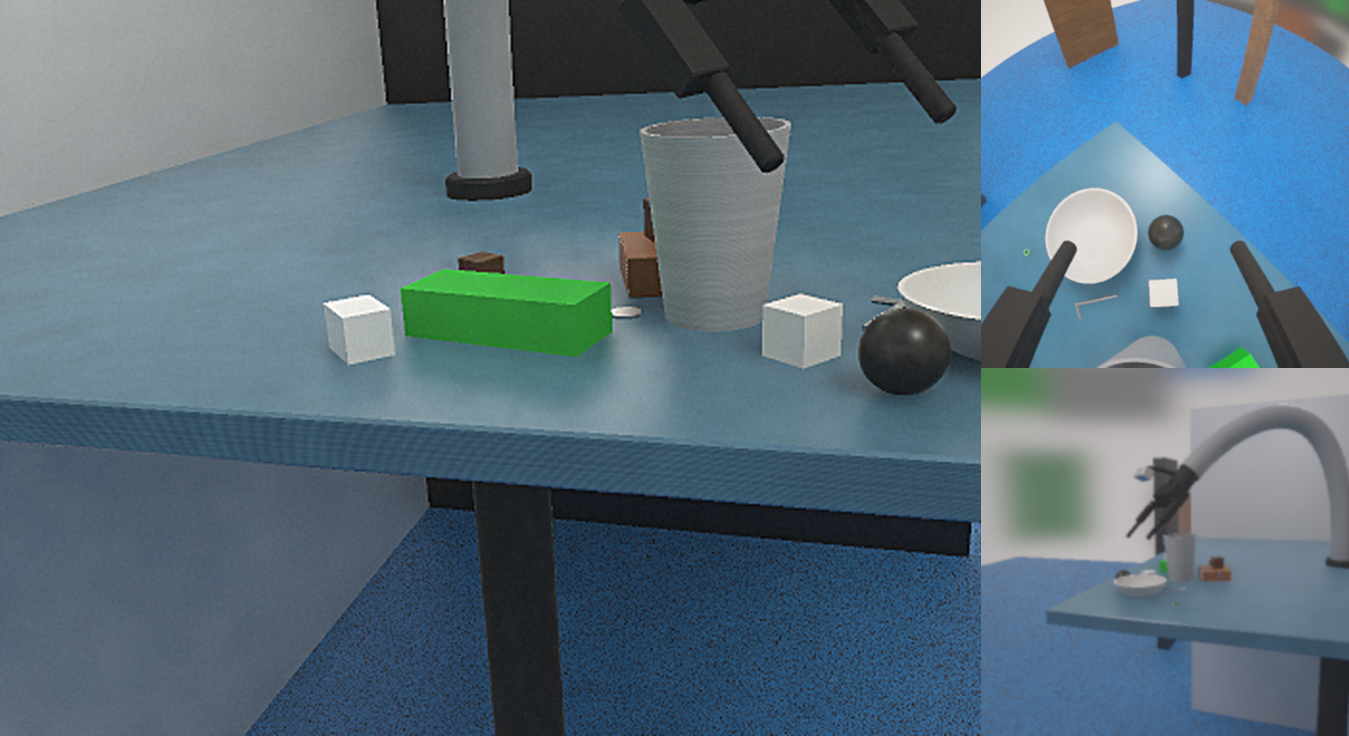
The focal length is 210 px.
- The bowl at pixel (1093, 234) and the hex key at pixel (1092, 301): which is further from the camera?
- the bowl
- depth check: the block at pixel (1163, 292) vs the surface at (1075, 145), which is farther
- the surface at (1075, 145)
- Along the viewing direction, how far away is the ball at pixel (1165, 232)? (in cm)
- 21.4 cm
